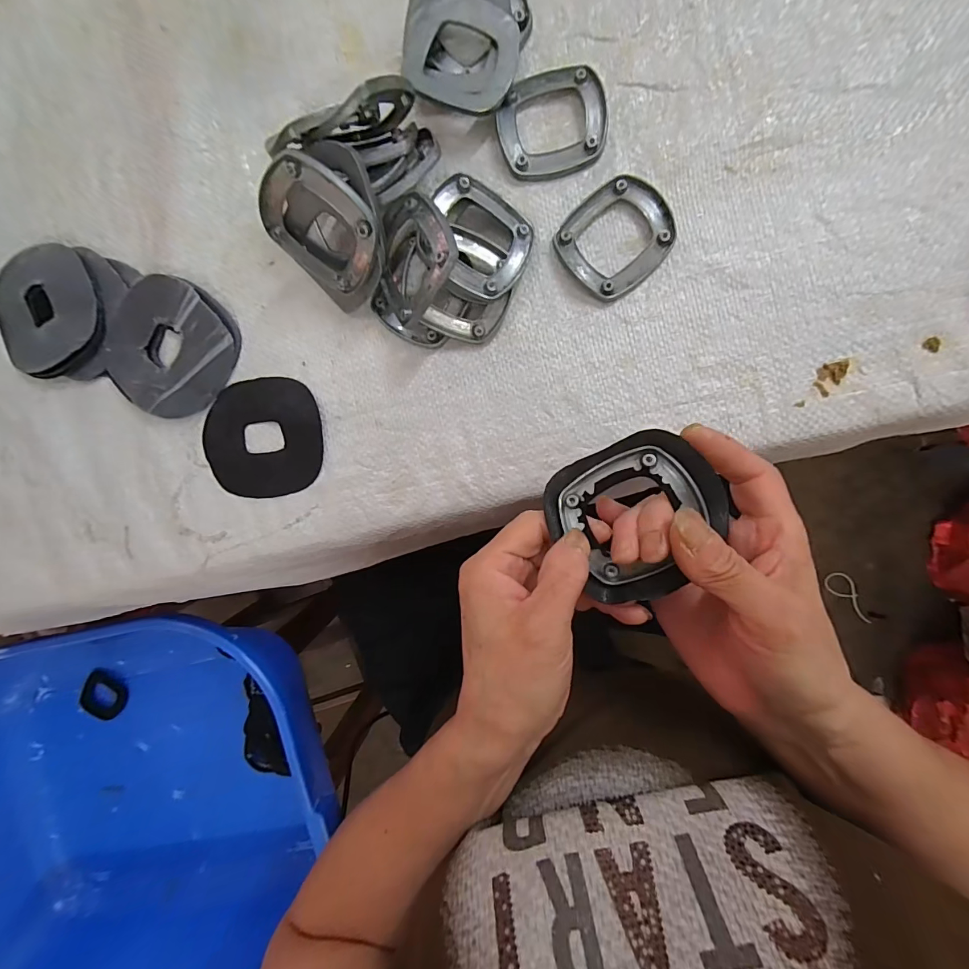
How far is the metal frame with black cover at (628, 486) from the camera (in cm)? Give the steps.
Edge pixels: (553, 541), (708, 462)
Real size ≈ 8.3 cm
Size in the image = sqrt((708 - 553)^2 + (541 - 462)^2) = 174 px
Focal length ≈ 420 px
Depth = focal length * real size / size in the image = 420 * 8.3 / 174 = 20.0 cm
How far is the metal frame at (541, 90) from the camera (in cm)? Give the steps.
Edge pixels: (552, 70), (552, 180)
Real size ≈ 6.4 cm
Size in the image = 180 - 70 = 110 px
Depth = focal length * real size / size in the image = 420 * 6.4 / 110 = 24.4 cm
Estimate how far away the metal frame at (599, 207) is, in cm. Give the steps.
Edge pixels: (574, 278), (660, 193)
Real size ≈ 7.0 cm
Size in the image = sqrt((660 - 574)^2 + (278 - 193)^2) = 121 px
Depth = focal length * real size / size in the image = 420 * 7.0 / 121 = 24.3 cm
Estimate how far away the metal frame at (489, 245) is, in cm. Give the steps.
Edge pixels: (469, 175), (469, 300)
Real size ≈ 7.1 cm
Size in the image = 300 - 175 = 125 px
Depth = focal length * real size / size in the image = 420 * 7.1 / 125 = 23.9 cm
